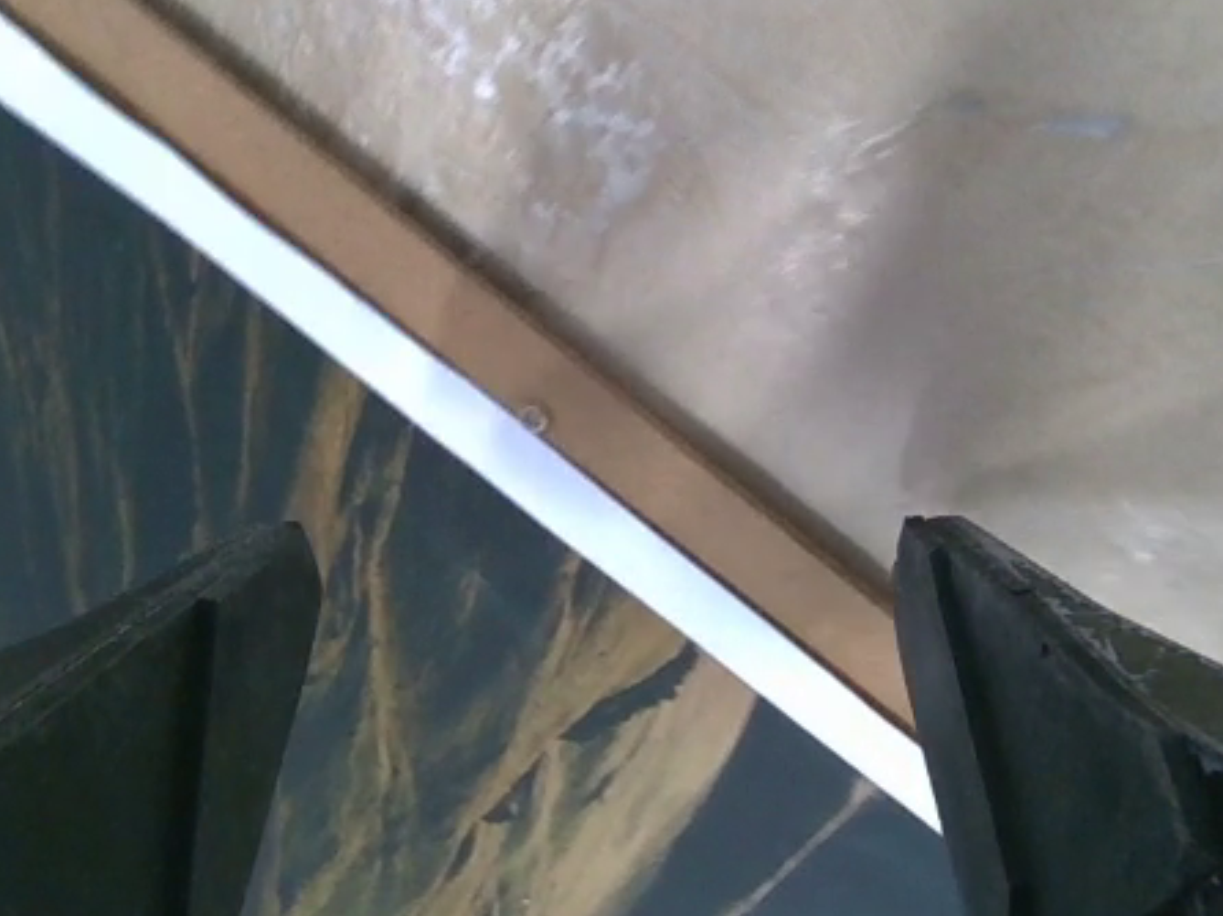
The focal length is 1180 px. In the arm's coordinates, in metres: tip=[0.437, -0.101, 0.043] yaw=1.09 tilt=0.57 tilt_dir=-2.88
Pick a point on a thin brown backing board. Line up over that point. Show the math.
Thin brown backing board: at (124, 47)
Where the gripper would land: (678, 462)
Gap right in the image ≈ -0.085 m
Gap up in the image ≈ 0.052 m
Image right, in the arm's axes = (cos(yaw), sin(yaw)) = (cos(1.09), sin(1.09)) = (0.462, 0.887)
Image up, in the arm's axes = (-sin(yaw), cos(yaw)) = (-0.887, 0.462)
Move = gap right × image right + gap up × image up = -0.085 × (0.462, 0.887) + 0.052 × (-0.887, 0.462) = (-0.085, -0.051) m
New position = tip + move = (0.437, -0.101) + (-0.085, -0.051) = (0.352, -0.152) m
Length of the move = √((-0.085)² + (-0.051)²) = 0.099 m
Lined up to begin with (within 0.02 m)? 0.099 ≥ 0.02, so no
